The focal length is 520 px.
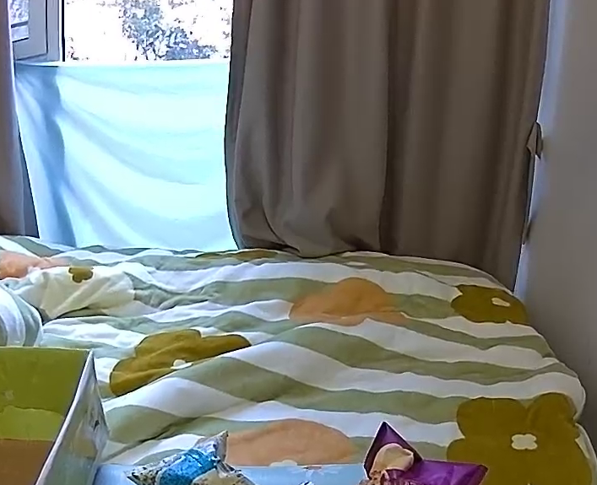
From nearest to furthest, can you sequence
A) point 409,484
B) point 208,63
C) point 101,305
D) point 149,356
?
point 409,484 < point 149,356 < point 101,305 < point 208,63

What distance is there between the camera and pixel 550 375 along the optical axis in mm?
923

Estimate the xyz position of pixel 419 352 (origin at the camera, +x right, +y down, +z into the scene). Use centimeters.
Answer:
(25.3, 22.5, 104.8)

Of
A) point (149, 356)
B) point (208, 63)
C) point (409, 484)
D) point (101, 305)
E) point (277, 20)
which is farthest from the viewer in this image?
point (208, 63)

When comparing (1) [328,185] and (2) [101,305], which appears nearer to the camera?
(2) [101,305]

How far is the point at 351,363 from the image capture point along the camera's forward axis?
1.01 m

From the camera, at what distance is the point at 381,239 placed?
1.60 m

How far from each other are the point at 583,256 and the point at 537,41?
25.92 inches

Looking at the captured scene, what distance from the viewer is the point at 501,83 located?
1457 mm

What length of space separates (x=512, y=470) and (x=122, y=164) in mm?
1489

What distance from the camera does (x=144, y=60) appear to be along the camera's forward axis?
1.59m

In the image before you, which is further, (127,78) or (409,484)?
(127,78)

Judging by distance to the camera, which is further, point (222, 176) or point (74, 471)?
point (222, 176)

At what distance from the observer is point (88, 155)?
1681mm

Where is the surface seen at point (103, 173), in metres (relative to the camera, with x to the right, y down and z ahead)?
(-0.664, -0.266, 1.702)

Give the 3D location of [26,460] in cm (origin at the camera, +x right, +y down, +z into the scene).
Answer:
(-32.8, 23.6, 51.4)

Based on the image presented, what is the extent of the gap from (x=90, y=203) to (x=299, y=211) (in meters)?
0.78

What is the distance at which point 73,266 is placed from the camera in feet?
4.15

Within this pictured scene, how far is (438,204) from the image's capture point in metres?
1.59

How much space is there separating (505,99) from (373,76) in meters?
0.43

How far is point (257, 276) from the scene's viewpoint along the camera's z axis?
1.28 meters

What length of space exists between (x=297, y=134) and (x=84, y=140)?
2.521 ft

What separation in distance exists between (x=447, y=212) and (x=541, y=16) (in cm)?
70.3
